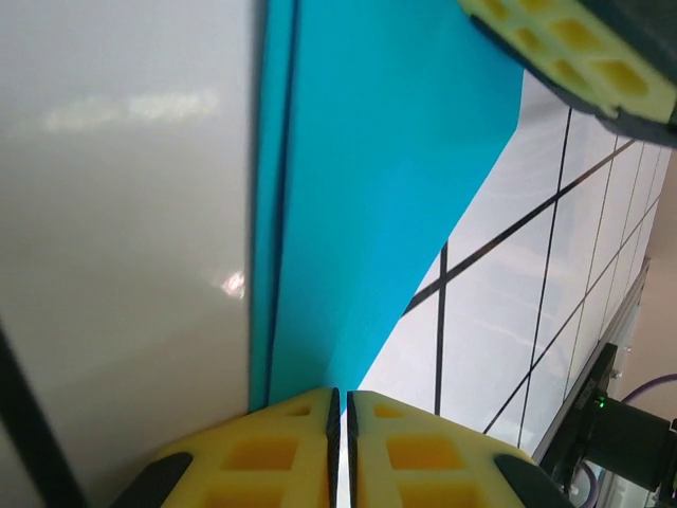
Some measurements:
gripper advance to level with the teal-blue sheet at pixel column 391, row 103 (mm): 24
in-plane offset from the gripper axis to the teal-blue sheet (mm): 10 right; 62 up
